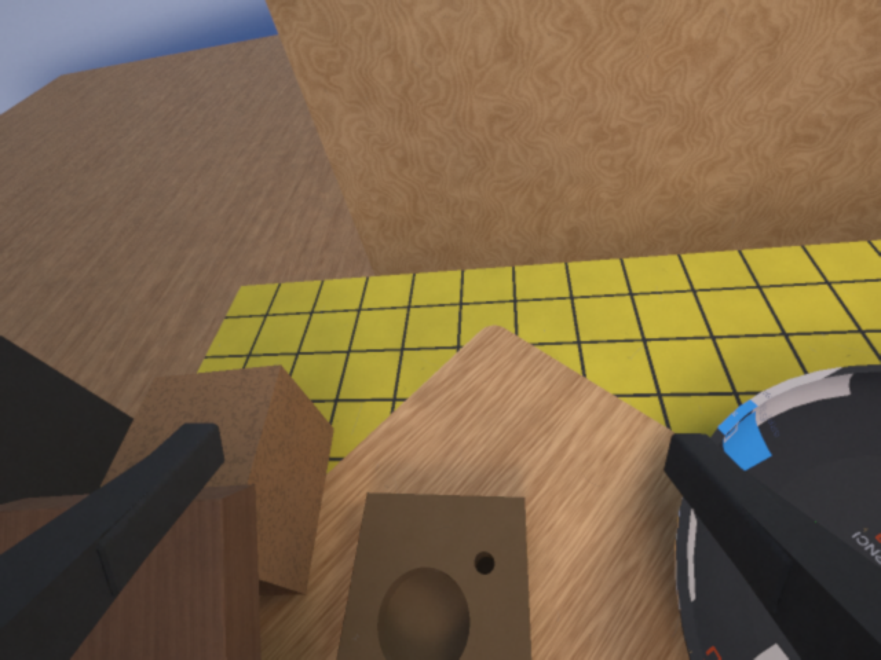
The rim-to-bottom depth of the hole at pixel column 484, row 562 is 0.4 in.
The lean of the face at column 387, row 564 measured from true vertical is 90°.
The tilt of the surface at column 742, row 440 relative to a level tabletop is 47°.
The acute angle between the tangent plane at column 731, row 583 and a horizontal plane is 27°.
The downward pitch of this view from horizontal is 50°.
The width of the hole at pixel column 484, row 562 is 0.3 in.
